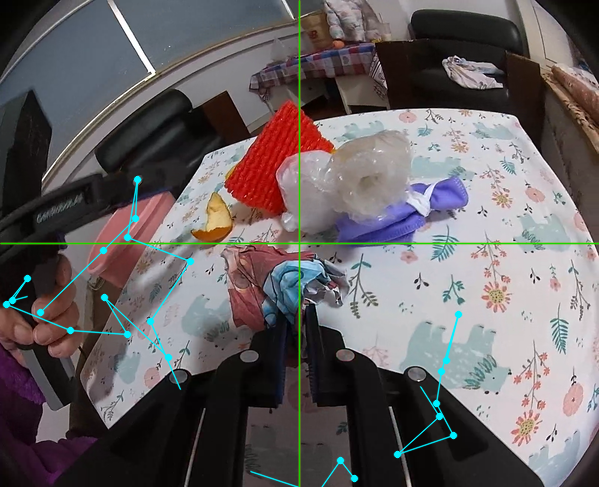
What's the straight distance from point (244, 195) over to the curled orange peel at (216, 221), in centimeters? Approximately 6cm.
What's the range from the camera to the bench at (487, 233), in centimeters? Approximately 12cm.
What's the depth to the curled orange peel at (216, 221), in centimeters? Approximately 23cm.
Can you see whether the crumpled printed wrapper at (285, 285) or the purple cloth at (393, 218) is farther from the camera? The purple cloth.
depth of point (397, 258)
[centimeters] Approximately 14cm.
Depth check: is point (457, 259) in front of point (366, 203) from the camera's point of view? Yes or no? No.
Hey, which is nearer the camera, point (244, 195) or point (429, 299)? Point (429, 299).
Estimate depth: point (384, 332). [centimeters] Approximately 12cm.
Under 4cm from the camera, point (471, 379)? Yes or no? No.
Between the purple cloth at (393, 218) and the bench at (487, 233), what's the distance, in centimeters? Approximately 8cm.
